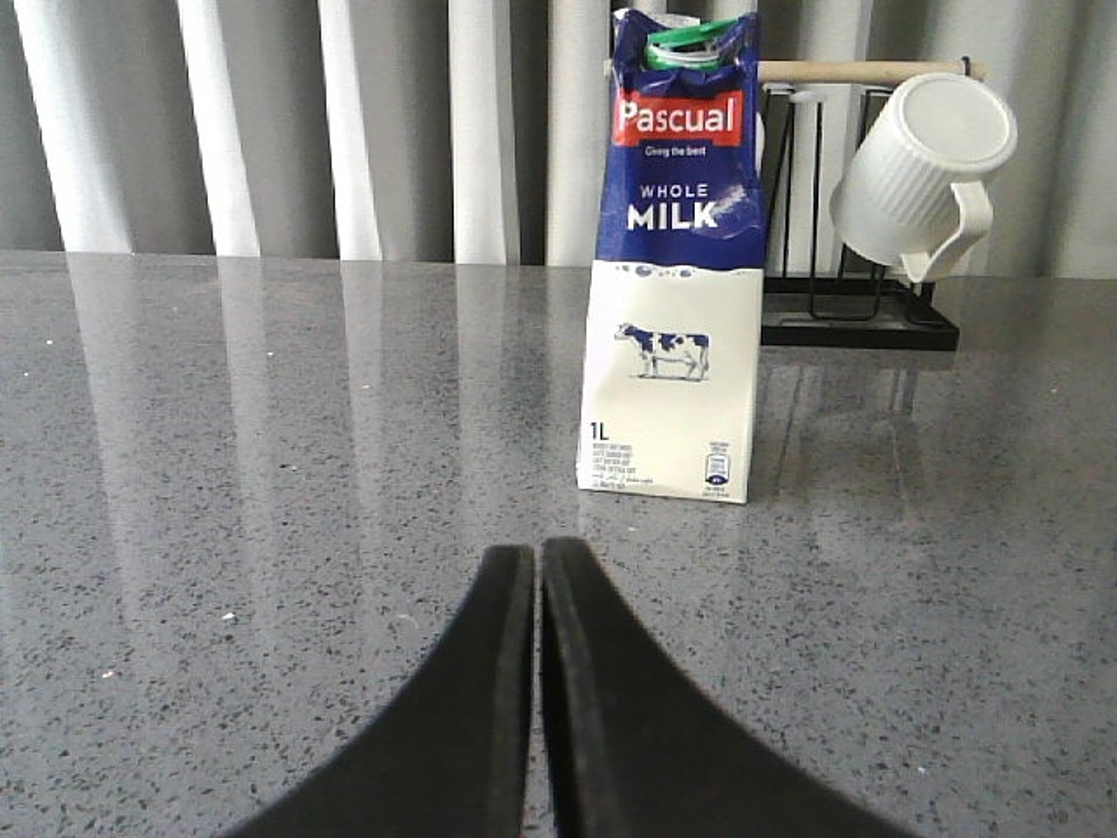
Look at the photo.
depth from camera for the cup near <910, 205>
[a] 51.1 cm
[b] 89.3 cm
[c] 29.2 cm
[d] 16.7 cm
a
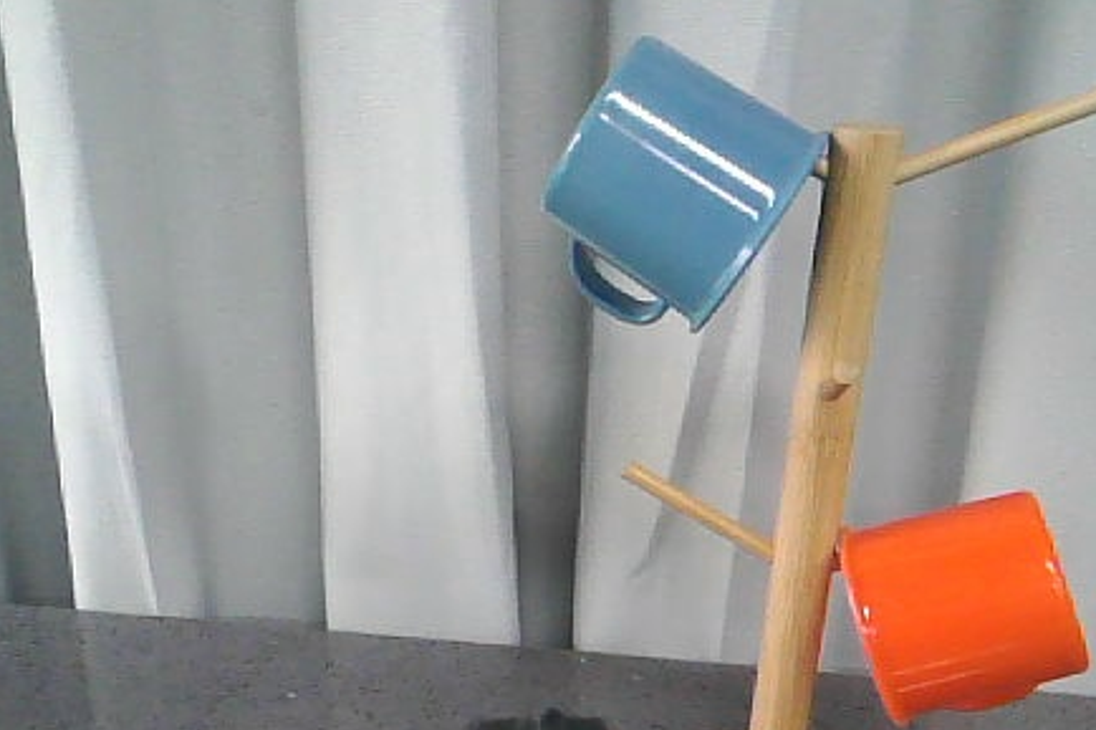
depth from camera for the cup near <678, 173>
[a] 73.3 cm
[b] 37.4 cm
b
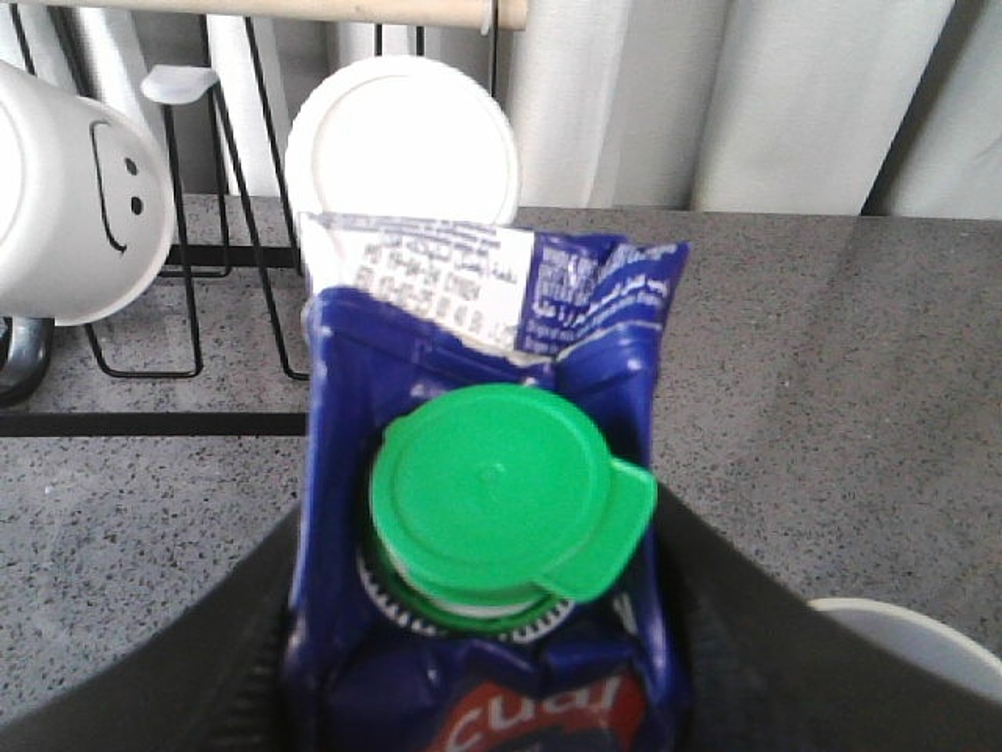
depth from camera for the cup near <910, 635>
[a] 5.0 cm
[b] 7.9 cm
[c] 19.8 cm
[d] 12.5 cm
c
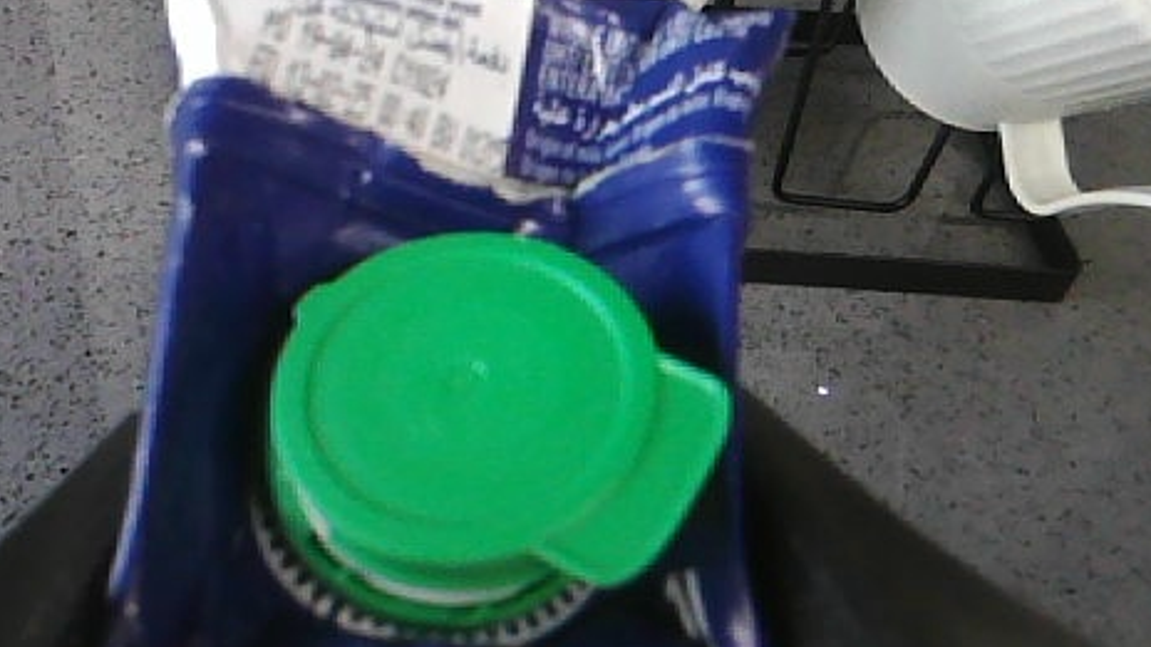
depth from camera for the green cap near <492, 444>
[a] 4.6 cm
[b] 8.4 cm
b
